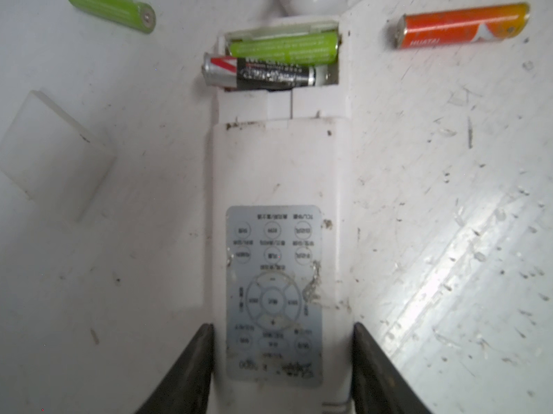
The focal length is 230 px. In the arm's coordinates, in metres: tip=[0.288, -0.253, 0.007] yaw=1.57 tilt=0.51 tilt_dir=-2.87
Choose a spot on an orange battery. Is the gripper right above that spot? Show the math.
Orange battery: pixel (498, 22)
Spot straight below the gripper: (279, 336)
Error right in the picture ≈ 0.080 m
Error up in the picture ≈ 0.109 m
Picture right, in the arm's axes = (cos(yaw), sin(yaw)) = (cos(1.57), sin(1.57)) = (0.001, 1.000)
Picture up, in the arm's axes = (-sin(yaw), cos(yaw)) = (-1.000, 0.001)
Move = error right × picture right + error up × picture up = 0.080 × (0.001, 1.000) + 0.109 × (-1.000, 0.001) = (-0.109, 0.080) m
New position = tip + move = (0.288, -0.253) + (-0.109, 0.080) = (0.179, -0.173) m
Length of the move = √((-0.109)² + 0.080²) = 0.135 m
Lined up (within 0.02 m)? 0.135 ≥ 0.02, so no
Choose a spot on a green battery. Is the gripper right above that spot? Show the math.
Green battery: pixel (304, 49)
Spot straight below the gripper: (279, 336)
Error right in the picture ≈ 0.012 m
Error up in the picture ≈ 0.104 m
Picture right, in the arm's axes = (cos(yaw), sin(yaw)) = (cos(1.57), sin(1.57)) = (0.001, 1.000)
Picture up, in the arm's axes = (-sin(yaw), cos(yaw)) = (-1.000, 0.001)
Move = error right × picture right + error up × picture up = 0.012 × (0.001, 1.000) + 0.104 × (-1.000, 0.001) = (-0.104, 0.012) m
New position = tip + move = (0.288, -0.253) + (-0.104, 0.012) = (0.184, -0.241) m
Length of the move = √((-0.104)² + 0.012²) = 0.105 m
Lined up (within 0.02 m)? 0.105 ≥ 0.02, so no
